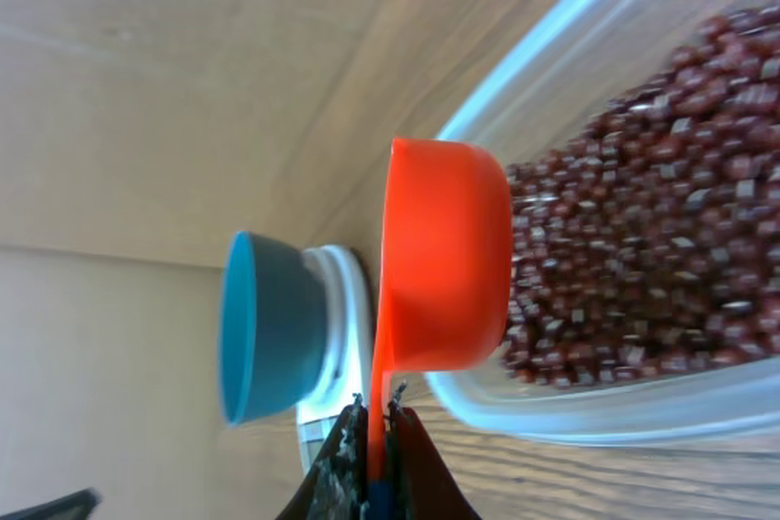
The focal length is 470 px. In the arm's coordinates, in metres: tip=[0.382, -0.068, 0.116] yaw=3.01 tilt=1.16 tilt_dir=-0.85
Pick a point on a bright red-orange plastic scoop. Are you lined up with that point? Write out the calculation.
Bright red-orange plastic scoop: pixel (447, 228)
Spot straight below the gripper: (591, 414)
Error right in the picture: about 0.009 m (as if seen from straight overhead; perspective puts the point's pixel left of the landing spot)
Error up in the picture: about 0.040 m
Picture right, in the arm's axes = (cos(yaw), sin(yaw)) = (cos(3.01), sin(3.01)) = (-0.991, 0.131)
Picture up, in the arm's axes = (-sin(yaw), cos(yaw)) = (-0.131, -0.991)
Move = error right * picture right + error up * picture up = 0.009 * (-0.991, 0.131) + 0.040 * (-0.131, -0.991) = (-0.014, -0.038) m
Target = tip + move = (0.382, -0.068) + (-0.014, -0.038) = (0.368, -0.106) m
Length of the move = sqrt((-0.014)^2 + (-0.038)^2) = 0.040 m
Lined up (within 0.02 m)? 0.040 >= 0.02, so no
